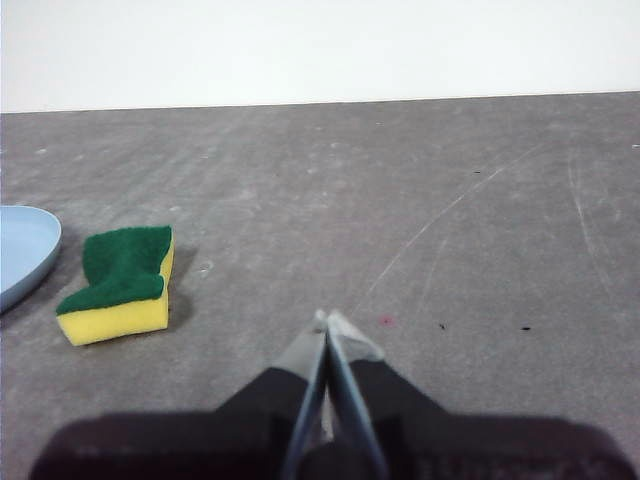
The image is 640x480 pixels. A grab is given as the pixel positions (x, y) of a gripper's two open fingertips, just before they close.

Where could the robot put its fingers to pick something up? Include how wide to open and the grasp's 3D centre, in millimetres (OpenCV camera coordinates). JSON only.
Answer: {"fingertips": [[81, 275], [186, 268]], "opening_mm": 83, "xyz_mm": [-152, 26, 354]}

